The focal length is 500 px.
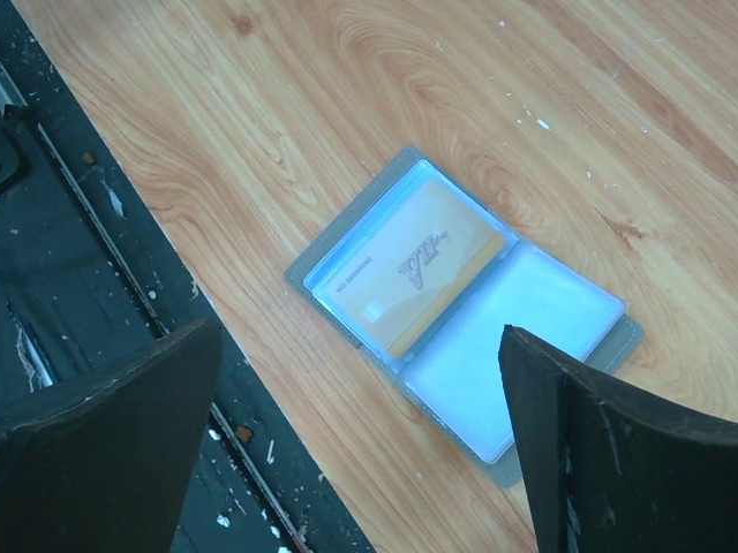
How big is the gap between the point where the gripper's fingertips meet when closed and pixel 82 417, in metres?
0.081

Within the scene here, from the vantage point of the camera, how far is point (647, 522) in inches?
2.58

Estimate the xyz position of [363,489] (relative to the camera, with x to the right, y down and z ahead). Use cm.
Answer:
(-0.2, 10.7, 25.0)

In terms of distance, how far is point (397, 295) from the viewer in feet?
0.844

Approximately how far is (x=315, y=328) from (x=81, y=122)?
0.687 ft

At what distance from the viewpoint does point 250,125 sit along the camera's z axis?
0.301m

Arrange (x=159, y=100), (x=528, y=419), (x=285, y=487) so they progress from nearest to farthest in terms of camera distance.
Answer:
(x=528, y=419)
(x=285, y=487)
(x=159, y=100)

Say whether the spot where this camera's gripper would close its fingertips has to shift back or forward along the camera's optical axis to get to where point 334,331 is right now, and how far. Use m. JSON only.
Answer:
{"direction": "forward", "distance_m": 0.119}

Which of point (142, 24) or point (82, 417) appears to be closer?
point (82, 417)

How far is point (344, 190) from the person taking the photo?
0.932ft

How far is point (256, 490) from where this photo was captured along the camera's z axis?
0.856 feet

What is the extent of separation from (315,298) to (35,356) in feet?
0.549

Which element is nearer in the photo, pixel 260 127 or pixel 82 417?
pixel 82 417

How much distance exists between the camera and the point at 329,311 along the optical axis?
26.4 cm

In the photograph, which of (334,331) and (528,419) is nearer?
(528,419)

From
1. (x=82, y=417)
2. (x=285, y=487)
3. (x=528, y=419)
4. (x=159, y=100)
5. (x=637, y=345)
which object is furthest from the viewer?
(x=159, y=100)

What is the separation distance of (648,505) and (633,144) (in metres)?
0.252

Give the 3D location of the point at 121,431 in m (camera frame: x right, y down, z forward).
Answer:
(-0.046, 0.029, 0.093)

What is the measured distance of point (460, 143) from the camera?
0.281 m

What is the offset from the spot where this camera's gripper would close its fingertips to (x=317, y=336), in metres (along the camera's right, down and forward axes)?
(-0.024, 0.016, 0.119)

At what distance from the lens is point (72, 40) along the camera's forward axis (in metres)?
0.333

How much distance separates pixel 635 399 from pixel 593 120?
0.754 feet

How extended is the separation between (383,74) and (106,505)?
26.9 centimetres

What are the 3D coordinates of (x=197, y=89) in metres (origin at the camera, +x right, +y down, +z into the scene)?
(-0.108, -0.118, 0.311)

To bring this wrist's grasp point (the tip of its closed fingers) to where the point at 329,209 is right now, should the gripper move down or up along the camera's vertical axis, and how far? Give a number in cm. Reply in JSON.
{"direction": "up", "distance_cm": 5.6}

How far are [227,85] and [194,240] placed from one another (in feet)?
0.330

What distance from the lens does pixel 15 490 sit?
67 millimetres
